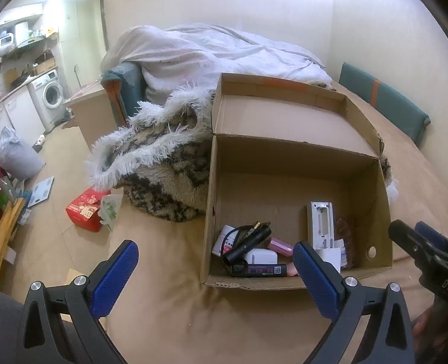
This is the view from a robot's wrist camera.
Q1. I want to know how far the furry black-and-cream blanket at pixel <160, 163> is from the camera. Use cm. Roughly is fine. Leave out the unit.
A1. 29

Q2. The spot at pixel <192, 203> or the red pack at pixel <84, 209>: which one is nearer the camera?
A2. spot at pixel <192, 203>

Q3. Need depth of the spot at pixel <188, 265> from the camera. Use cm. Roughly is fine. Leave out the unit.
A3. 25

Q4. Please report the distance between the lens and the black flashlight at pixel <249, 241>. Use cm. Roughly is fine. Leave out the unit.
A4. 25

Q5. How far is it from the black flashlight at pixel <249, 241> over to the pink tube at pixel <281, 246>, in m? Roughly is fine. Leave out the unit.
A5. 0.05

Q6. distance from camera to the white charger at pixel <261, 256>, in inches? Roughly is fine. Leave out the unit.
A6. 10

